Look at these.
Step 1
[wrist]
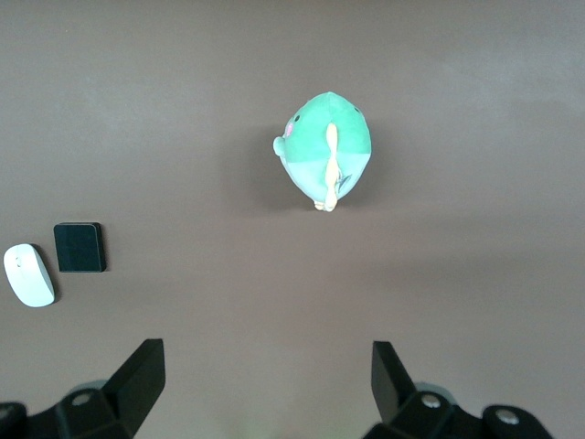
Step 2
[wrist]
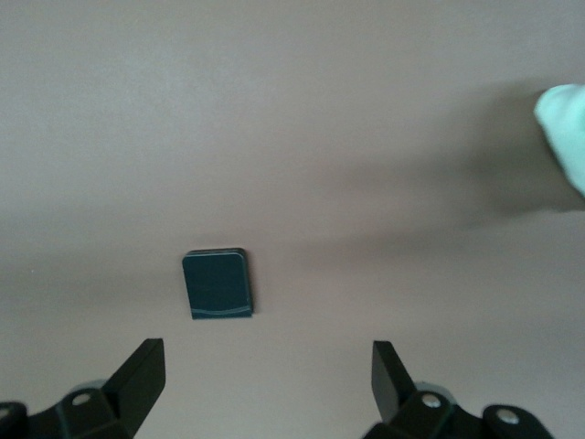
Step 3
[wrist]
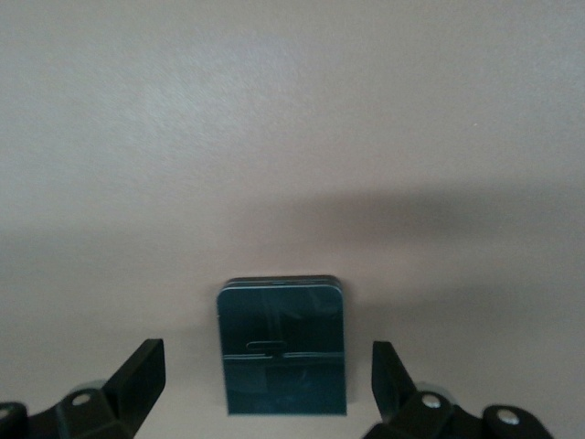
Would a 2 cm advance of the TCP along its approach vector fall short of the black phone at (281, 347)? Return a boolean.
True
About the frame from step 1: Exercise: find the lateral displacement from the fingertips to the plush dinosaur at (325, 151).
Right: 4.7 cm
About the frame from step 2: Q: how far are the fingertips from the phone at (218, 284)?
25.4 cm
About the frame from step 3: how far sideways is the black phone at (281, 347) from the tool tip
Right: 0.3 cm
